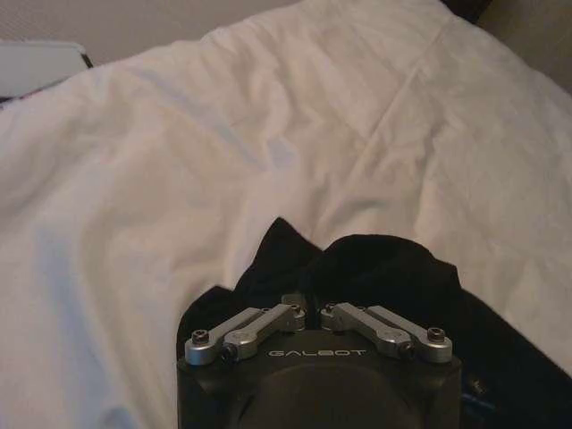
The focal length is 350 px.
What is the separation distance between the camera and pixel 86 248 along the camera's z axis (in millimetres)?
253

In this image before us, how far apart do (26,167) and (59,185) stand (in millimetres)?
28

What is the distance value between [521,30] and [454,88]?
2.781 m

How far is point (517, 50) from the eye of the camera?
9.221 feet

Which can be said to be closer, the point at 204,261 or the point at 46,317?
the point at 46,317

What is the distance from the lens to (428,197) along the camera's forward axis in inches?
18.26

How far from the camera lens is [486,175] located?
22.55 inches

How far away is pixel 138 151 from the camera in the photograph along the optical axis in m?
0.321

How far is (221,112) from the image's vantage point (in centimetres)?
39.5

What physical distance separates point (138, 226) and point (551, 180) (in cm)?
73.0

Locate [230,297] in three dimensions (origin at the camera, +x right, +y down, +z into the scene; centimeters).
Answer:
(-4.3, 5.9, 26.8)

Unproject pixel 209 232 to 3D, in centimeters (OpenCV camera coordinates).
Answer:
(-6.7, 1.2, 30.4)

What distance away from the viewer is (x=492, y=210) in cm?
52.4

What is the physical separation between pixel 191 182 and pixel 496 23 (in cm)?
339.6

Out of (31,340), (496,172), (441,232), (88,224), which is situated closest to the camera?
(31,340)

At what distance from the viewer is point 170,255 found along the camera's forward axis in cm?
27.5

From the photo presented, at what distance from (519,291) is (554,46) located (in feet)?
10.721

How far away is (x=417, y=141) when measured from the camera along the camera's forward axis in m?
0.528

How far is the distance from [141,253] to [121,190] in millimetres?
61

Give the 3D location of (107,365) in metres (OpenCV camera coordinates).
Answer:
(-0.111, 0.090, 0.216)

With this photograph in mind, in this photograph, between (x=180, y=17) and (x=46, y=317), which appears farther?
(x=180, y=17)

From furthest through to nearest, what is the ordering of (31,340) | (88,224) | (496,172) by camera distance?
(496,172) → (88,224) → (31,340)

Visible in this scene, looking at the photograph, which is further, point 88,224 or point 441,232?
point 441,232
